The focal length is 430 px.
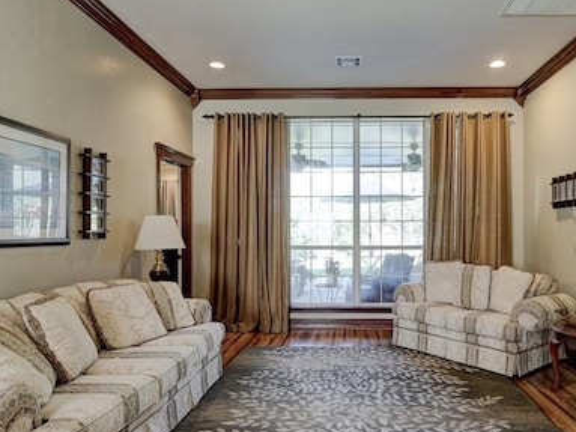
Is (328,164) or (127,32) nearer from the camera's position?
(127,32)

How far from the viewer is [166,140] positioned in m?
5.03

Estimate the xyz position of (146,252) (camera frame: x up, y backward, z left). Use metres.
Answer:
(-0.37, -4.59, 1.38)

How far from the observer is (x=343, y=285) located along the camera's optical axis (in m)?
5.56

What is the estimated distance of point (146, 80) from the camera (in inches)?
180

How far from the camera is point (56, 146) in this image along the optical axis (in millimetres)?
3249

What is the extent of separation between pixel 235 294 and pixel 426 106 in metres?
3.35

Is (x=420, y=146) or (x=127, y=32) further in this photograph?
(x=420, y=146)

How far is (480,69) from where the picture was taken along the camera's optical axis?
14.9 feet

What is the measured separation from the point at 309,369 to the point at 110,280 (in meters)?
1.85

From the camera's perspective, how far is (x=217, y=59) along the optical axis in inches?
183

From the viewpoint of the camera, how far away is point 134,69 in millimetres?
4330

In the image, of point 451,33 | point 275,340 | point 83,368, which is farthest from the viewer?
point 275,340

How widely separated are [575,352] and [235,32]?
14.2ft

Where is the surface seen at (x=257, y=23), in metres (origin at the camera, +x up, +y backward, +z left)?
(1.60, -3.75, 0.22)

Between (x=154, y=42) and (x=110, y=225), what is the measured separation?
1.75 meters

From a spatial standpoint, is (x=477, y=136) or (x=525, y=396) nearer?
(x=525, y=396)

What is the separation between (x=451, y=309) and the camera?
4.17 metres

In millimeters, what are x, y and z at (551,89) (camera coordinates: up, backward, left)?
(1354, -4349, -2822)

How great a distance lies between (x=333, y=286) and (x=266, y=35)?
3076 millimetres

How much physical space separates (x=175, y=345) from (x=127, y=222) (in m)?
1.59

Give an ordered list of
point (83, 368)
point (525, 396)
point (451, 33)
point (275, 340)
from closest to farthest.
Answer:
point (83, 368), point (525, 396), point (451, 33), point (275, 340)

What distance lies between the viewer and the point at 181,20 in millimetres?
3809
